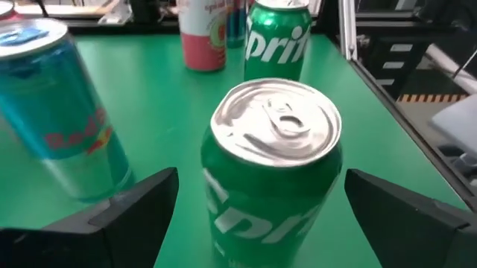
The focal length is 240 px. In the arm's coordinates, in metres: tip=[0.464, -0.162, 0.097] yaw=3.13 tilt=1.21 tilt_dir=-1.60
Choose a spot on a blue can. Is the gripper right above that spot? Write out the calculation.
Blue can: at (64, 112)
Going straight down, the gripper lands at: (262, 178)
Offset right in the image ≈ -0.113 m
Offset up in the image ≈ 0.044 m
Image right, in the arm's axes = (cos(yaw), sin(yaw)) = (cos(3.13), sin(3.13)) = (-1.000, 0.012)
Image up, in the arm's axes = (-sin(yaw), cos(yaw)) = (-0.012, -1.000)
Move = offset right · image right + offset up · image up = -0.113 · (-1.000, 0.012) + 0.044 · (-0.012, -1.000) = (0.112, -0.045) m
Target = tip + move = (0.464, -0.162) + (0.112, -0.045) = (0.576, -0.207) m
Length of the move = √(0.112² + (-0.045)²) = 0.121 m
Lined up (within 0.02 m)? 0.121 ≥ 0.02, so no
